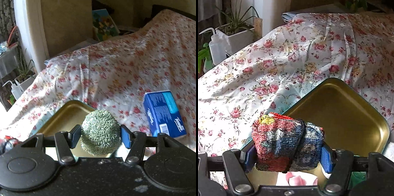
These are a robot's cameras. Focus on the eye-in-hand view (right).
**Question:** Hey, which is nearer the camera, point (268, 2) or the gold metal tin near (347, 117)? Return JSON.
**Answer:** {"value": "gold metal tin near (347, 117)"}

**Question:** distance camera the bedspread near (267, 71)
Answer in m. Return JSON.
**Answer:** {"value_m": 0.379}

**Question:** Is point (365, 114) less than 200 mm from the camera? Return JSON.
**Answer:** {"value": false}

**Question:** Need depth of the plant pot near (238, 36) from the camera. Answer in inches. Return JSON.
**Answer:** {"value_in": 19.7}

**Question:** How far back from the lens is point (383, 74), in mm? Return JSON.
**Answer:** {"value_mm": 402}

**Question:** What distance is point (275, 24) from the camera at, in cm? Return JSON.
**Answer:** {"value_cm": 45.3}

